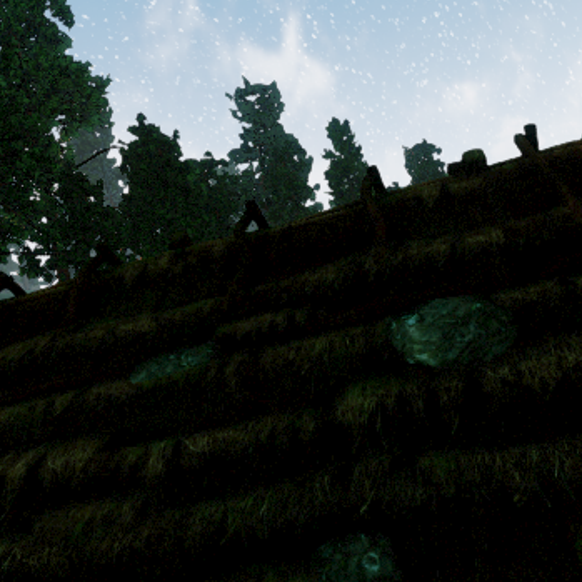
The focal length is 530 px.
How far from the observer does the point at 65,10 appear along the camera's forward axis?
66626mm

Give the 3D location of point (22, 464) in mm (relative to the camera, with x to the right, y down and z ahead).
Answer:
(-2295, 1526, 5099)

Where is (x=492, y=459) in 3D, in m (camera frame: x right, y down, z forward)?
(1.29, 1.07, 3.21)

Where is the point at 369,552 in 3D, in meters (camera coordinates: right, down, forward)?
(0.48, 1.56, 3.12)

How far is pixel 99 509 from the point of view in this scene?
4.31 metres

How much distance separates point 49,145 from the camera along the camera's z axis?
47107 mm

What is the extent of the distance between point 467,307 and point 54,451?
151 inches

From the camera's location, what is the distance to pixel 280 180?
66876 millimetres

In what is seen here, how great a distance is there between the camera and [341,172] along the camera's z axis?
2682 inches

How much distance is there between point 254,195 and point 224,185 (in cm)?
459

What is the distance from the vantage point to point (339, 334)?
4795 millimetres

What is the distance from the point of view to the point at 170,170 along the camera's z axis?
5110cm

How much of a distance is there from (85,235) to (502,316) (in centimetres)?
4610

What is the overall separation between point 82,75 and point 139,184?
52.8 ft

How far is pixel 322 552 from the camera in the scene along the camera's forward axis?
10.8ft

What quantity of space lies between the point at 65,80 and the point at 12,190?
54.0 feet

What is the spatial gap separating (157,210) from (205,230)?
439cm

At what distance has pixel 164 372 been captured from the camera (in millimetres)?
5361
